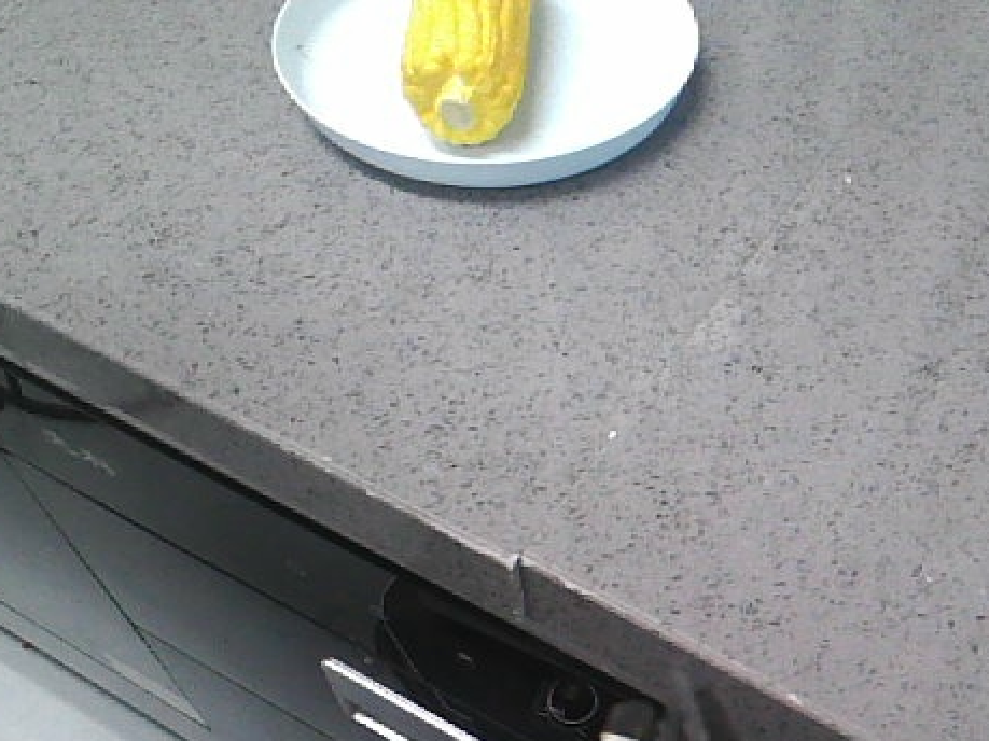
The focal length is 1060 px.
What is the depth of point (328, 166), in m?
0.44
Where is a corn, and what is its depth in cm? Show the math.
Location: (466, 59)
Edge pixels: (401, 72), (524, 72)
Size in pixels = 524 - 401 = 123 px
Physical size ≈ 4.8 cm
Depth = focal length × physical size / size in pixels = 1060 × 4.8 / 123 = 41.4 cm
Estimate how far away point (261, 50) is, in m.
0.48
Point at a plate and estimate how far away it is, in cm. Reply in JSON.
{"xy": [608, 74], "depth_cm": 47.9}
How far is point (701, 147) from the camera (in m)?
0.46
